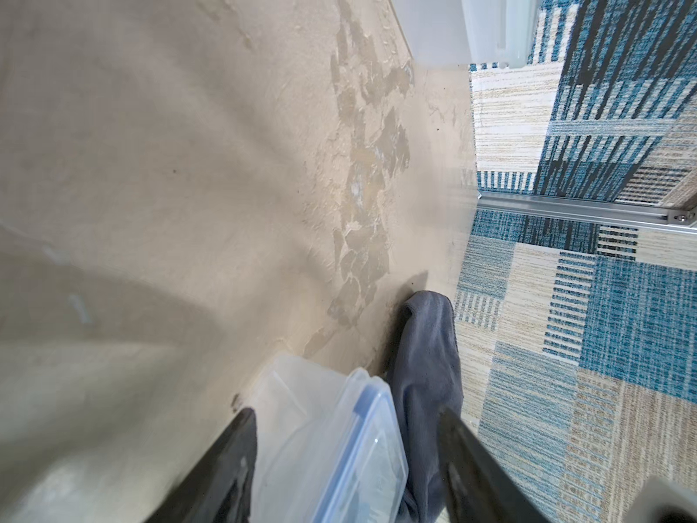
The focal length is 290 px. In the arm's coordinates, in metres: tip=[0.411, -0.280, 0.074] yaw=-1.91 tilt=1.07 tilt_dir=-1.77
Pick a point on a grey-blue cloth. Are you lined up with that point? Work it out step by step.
Grey-blue cloth: at (424, 369)
Spot straight below the gripper: (241, 367)
Gap right in the picture ≈ 0.167 m
Gap up in the picture ≈ -0.109 m
Picture right, in the arm's axes = (cos(yaw), sin(yaw)) = (cos(-1.91), sin(-1.91)) = (-0.333, -0.943)
Picture up, in the arm's axes = (-sin(yaw), cos(yaw)) = (0.943, -0.333)
Move = gap right × picture right + gap up × picture up = 0.167 × (-0.333, -0.943) + (-0.109) × (0.943, -0.333) = (-0.158, -0.121) m
New position = tip + move = (0.411, -0.280) + (-0.158, -0.121) = (0.253, -0.401) m
Length of the move = √((-0.158)² + (-0.121)²) = 0.199 m
Lined up (within 0.02 m)? 0.199 ≥ 0.02, so no
